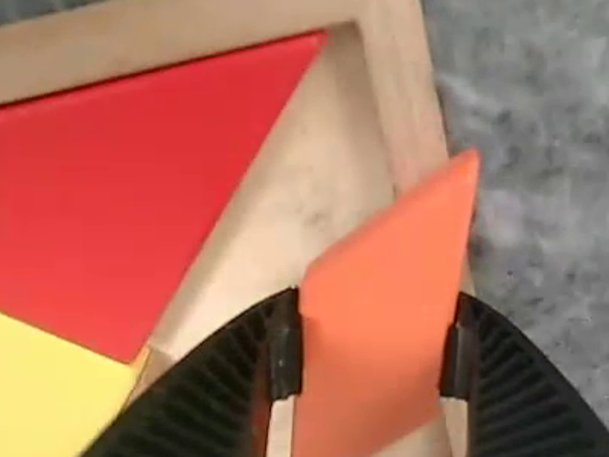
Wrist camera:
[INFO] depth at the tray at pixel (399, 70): 10.7 cm
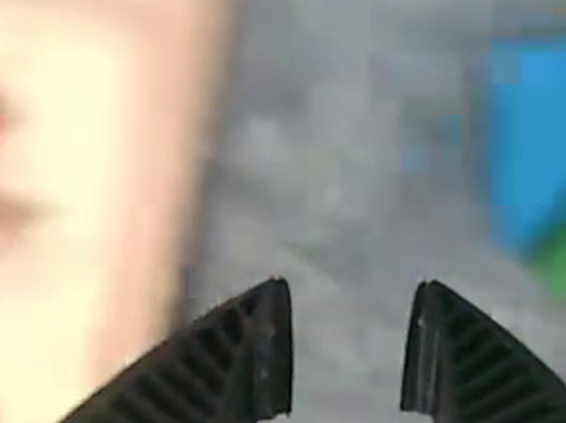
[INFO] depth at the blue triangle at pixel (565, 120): 13.7 cm
